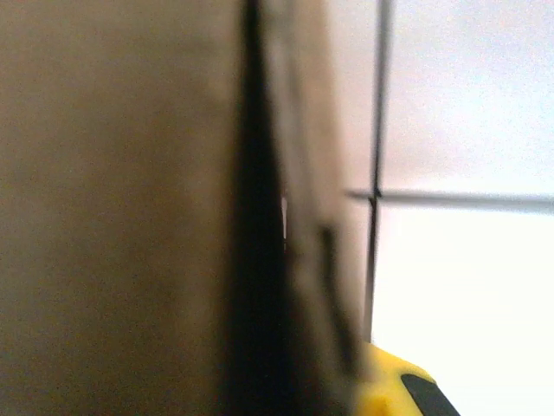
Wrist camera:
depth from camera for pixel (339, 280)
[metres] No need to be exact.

About 0.17 metres.

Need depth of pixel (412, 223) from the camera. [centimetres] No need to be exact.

About 14 centimetres.

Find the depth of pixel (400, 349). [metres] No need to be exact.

About 0.15 metres.

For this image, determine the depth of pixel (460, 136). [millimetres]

About 132 millimetres.

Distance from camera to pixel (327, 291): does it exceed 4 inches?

Yes.

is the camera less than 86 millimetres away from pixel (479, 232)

No.

